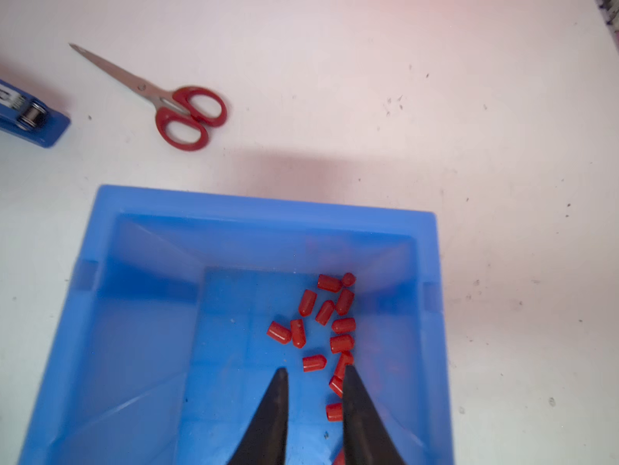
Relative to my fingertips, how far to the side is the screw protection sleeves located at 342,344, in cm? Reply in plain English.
Compared with the fingertips, the screw protection sleeves located at 342,344 sits off to the side by 1.8 centimetres right.

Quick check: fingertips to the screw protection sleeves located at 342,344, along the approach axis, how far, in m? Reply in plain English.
Looking down the gripper's axis, the fingertips are behind the screw protection sleeves located at 342,344 by 0.083 metres.

